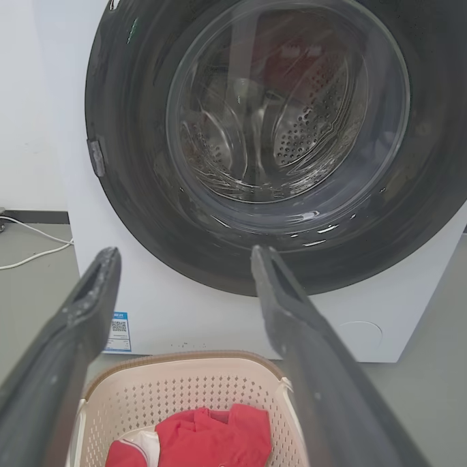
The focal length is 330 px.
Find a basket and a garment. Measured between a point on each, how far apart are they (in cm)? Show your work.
Basket: pixel (152, 387), depth ≈ 54.6 cm
Garment: pixel (215, 442), depth ≈ 48.5 cm
Gap in the image plane ≈ 11.4 cm
Depth gap = 54.6 − 48.5 = 6.1 cm
Distance = √(gap in the image plane² + depth gap²) = √(11.4² + 6.1²) = 12.9 cm
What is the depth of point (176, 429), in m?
0.527
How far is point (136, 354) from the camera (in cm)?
69.0
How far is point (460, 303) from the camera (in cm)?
87.6
